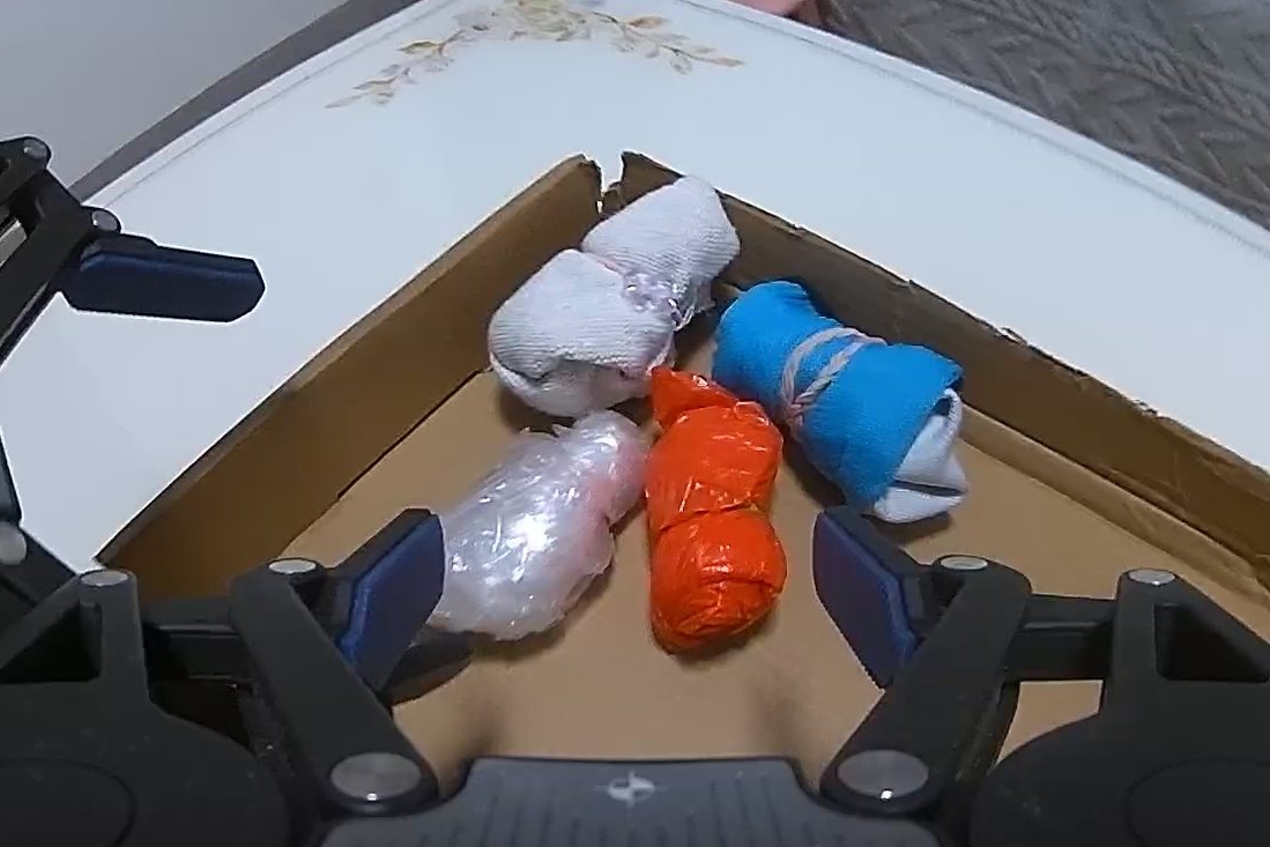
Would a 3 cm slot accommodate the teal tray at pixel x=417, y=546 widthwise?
Not in the image.
